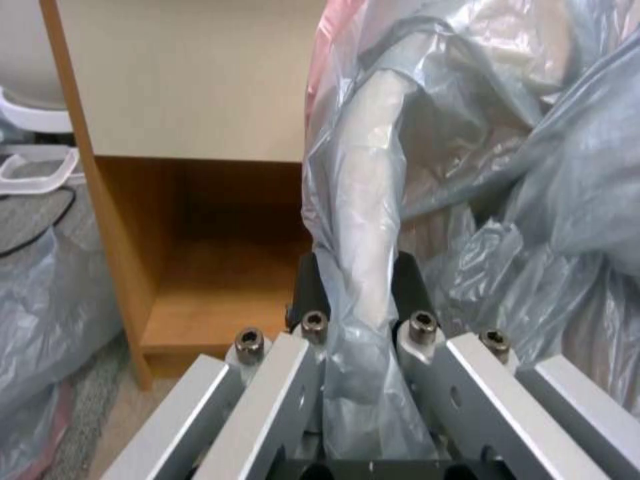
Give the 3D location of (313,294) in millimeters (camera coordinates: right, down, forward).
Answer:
(-2, 13, 105)

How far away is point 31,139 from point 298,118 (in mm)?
899

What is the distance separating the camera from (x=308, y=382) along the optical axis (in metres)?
0.083

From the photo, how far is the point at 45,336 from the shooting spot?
39.1 centimetres

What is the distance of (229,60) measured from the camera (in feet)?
0.952

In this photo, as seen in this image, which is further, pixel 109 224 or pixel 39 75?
pixel 39 75

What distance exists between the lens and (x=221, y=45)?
0.931 ft

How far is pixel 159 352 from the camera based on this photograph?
17.11 inches

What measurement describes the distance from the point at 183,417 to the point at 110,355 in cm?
52.3

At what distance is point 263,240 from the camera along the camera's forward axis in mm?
600

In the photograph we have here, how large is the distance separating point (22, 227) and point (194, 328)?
0.494 meters

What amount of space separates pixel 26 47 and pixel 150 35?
0.735 metres

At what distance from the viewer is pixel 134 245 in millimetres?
407

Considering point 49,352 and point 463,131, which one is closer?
point 463,131

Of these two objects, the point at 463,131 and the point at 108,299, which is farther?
the point at 108,299

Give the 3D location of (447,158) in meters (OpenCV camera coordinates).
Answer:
(0.057, -0.027, 0.145)

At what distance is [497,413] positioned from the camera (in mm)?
66

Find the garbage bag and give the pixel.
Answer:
[363, 219]
